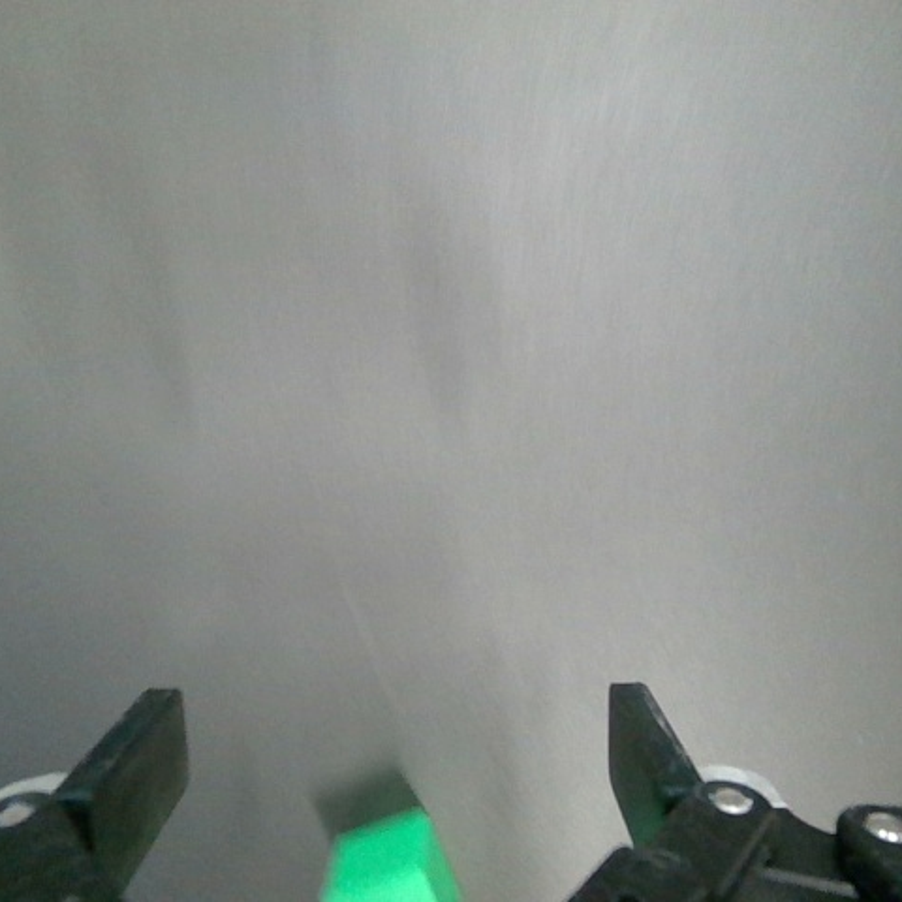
sideways and vertical correction to aim the gripper at the green cube (inches)?
0.3 inches to the left and 3.3 inches down
remaining fingertip advance to the green cube (inches)?
3.2 inches
